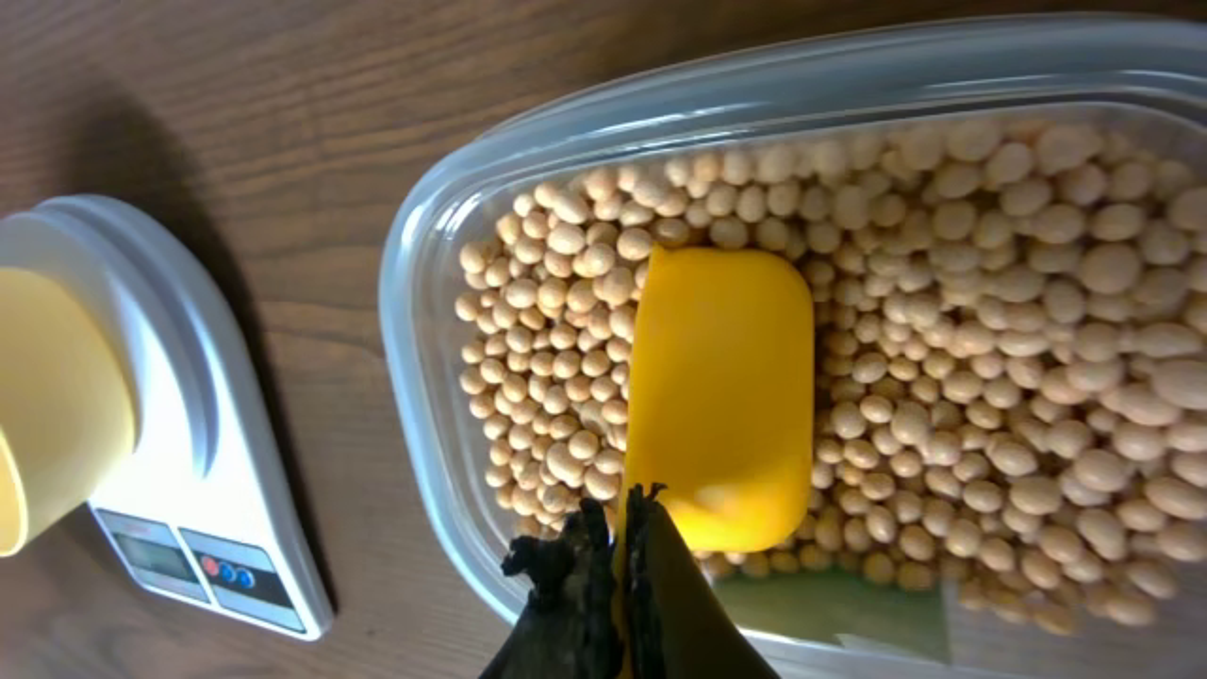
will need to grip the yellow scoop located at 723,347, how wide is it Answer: 3.4 cm.
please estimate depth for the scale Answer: 29.1 cm.
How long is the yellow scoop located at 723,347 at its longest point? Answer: 5.6 cm.
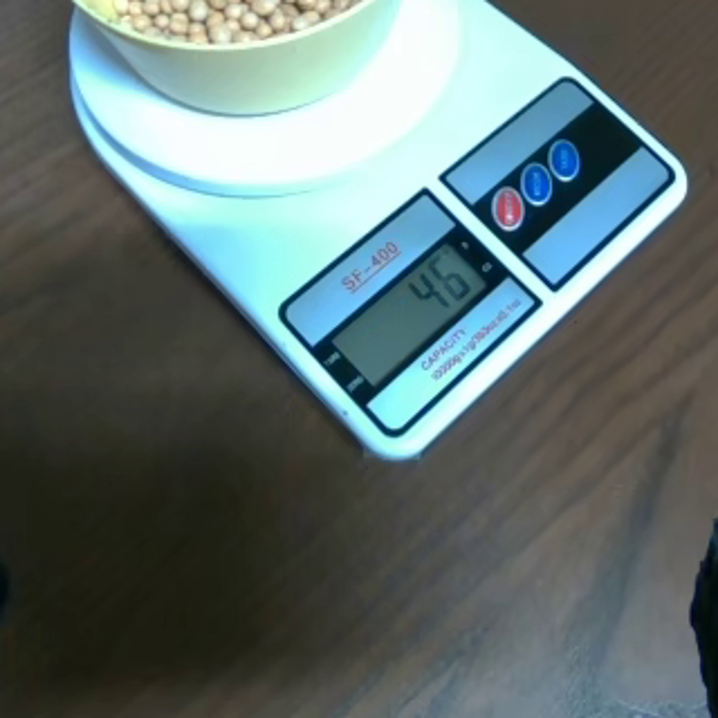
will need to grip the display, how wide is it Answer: 2.1 cm.
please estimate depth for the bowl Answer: 21.3 cm.
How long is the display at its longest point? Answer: 5.1 cm.
